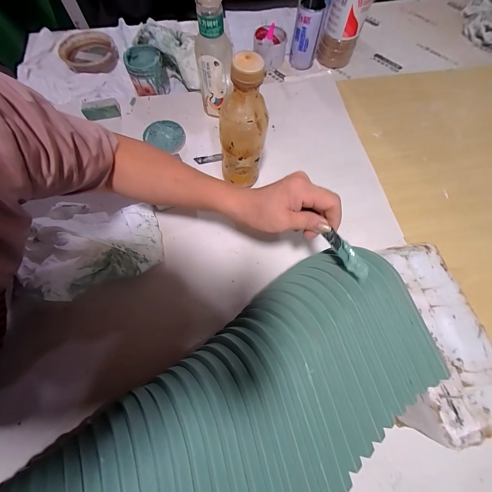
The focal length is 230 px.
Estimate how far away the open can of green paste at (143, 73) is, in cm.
51.6
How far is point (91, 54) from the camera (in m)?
0.553
